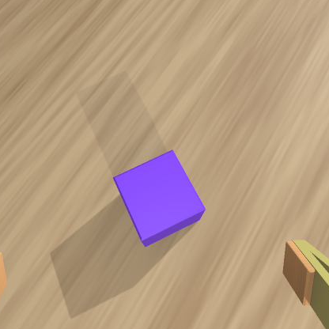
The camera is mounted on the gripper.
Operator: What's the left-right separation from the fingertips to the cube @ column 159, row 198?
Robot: 1.1 cm right.
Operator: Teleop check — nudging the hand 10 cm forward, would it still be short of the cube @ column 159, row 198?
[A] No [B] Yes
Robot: [A]
